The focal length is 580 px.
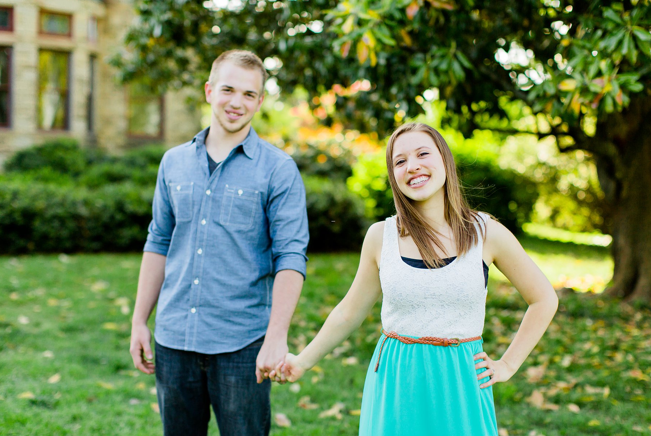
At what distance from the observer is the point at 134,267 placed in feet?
28.5

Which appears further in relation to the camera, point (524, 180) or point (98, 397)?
point (524, 180)

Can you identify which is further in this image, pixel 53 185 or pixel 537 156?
pixel 537 156

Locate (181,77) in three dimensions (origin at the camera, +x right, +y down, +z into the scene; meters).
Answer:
(-2.10, -2.06, 8.48)

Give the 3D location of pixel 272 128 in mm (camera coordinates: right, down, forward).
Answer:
(-1671, -2829, 18276)

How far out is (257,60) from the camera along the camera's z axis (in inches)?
101

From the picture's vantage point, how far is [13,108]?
13.4 meters

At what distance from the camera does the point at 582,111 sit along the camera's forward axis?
4.53m

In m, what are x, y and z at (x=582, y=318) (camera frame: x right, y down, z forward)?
(2.98, 1.17, 6.65)

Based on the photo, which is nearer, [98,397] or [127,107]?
[98,397]

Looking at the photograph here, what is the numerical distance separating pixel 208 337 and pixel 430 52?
10.5 feet

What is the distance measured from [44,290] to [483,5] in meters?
6.03

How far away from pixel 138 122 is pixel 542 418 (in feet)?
43.2

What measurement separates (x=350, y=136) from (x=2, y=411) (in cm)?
1030

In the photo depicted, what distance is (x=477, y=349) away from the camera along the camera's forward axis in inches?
80.7

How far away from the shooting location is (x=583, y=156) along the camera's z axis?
12589mm

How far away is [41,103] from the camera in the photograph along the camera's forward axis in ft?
45.5

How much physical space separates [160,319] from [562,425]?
307 cm

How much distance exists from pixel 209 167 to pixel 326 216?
26.7 feet

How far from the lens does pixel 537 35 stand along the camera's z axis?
17.7ft

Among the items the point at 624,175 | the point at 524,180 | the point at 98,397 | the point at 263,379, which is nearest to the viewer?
the point at 263,379

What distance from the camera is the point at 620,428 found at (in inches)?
158

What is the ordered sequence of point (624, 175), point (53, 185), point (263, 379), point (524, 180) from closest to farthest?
point (263, 379)
point (624, 175)
point (53, 185)
point (524, 180)
